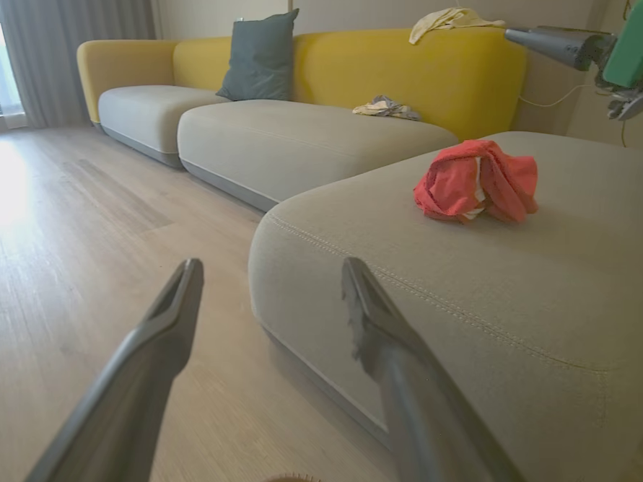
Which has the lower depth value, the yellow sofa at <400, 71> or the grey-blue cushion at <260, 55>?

It looks like the yellow sofa is nearer.

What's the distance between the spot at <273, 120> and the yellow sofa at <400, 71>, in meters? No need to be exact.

Looks like 0.54 m.

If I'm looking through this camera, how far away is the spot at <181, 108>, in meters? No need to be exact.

1.67 m.

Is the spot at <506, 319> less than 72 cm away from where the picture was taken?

Yes.

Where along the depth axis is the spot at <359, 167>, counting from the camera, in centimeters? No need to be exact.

That's 97 cm.

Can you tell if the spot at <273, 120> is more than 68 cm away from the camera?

Yes.

